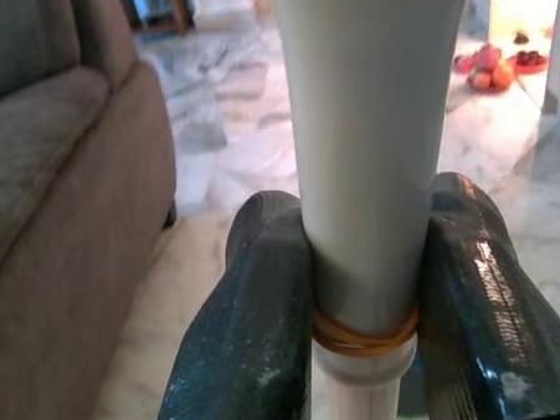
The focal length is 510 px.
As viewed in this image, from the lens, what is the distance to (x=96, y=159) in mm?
937

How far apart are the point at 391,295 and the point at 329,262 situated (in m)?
0.013

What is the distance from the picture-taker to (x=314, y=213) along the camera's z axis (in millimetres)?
76

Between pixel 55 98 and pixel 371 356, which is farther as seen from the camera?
pixel 55 98

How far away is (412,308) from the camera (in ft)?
0.297

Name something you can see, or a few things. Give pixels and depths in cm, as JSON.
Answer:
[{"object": "broom handle", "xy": [364, 177], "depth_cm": 6.9}]

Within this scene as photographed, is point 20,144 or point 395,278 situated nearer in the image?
point 395,278

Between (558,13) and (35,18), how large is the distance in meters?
1.342

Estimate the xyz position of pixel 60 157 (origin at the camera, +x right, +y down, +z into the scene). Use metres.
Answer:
(-0.356, -0.088, 0.861)

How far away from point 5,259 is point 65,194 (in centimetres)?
18.4

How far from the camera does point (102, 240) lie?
3.067 feet

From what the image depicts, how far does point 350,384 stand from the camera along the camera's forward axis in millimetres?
96

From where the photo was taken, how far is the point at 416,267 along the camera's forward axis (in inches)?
3.29

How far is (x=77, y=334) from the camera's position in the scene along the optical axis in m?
0.866

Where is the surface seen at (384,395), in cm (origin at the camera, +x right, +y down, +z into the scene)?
(2.3, 4.1, 11.3)

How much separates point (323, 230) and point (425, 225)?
0.017m

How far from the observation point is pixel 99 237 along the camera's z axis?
3.041 feet

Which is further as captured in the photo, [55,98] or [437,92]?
[55,98]
